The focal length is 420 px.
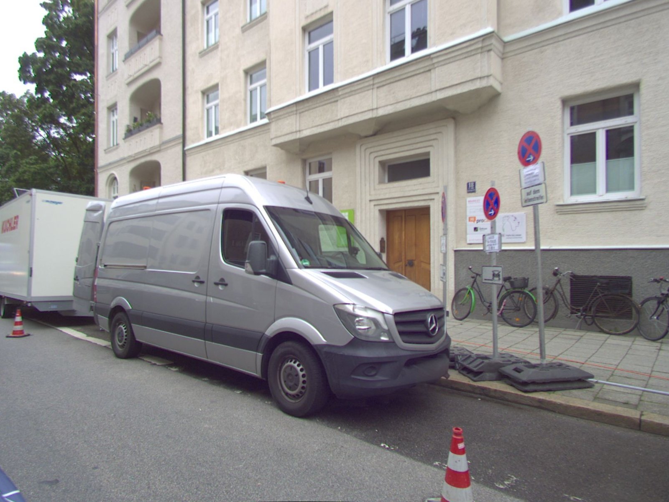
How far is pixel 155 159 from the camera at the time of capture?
19048 millimetres

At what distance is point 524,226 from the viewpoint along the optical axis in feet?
28.9

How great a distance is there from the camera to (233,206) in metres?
4.82

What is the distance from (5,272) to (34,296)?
2340mm

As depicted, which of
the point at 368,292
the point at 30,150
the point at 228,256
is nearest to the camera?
the point at 368,292

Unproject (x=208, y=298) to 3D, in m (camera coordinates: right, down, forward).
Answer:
(-1.43, 0.52, 4.65)

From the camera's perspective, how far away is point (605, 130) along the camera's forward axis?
26.8ft

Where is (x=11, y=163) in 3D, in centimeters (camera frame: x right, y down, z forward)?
(-2441, -641, 2998)

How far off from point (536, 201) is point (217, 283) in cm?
379

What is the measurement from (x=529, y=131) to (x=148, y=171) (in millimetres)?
20422

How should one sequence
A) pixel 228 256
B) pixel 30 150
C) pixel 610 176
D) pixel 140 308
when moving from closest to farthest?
1. pixel 228 256
2. pixel 140 308
3. pixel 610 176
4. pixel 30 150

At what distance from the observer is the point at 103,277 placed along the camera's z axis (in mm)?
6730

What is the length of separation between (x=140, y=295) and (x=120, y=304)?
1.98 feet

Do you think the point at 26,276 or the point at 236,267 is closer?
the point at 236,267

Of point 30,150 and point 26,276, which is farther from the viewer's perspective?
point 30,150

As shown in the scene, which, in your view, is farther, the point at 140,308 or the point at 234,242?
the point at 140,308

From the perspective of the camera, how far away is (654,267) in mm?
7463

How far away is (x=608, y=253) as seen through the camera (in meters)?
7.87

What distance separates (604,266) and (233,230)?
680 centimetres

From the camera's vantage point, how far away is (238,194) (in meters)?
4.72

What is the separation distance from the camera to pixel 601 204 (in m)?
7.96

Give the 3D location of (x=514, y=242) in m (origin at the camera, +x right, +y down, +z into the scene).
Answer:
(3.71, -0.18, 8.94)

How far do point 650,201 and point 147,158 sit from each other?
19.2 meters
